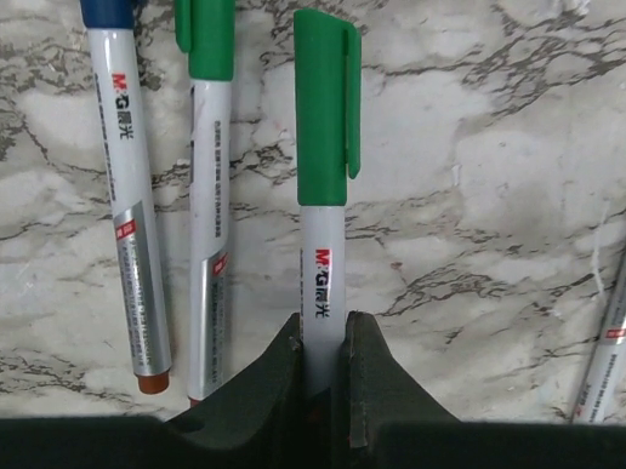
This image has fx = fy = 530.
depth at the green-capped pen at (326, 107): 11.2 cm
the surface at (77, 390) → the green-capped pen at (326, 107) length: 11.8 cm
the surface at (616, 165)–the surface at (70, 223) distance: 16.7 cm
the surface at (77, 390) distance to camera: 16.4 cm
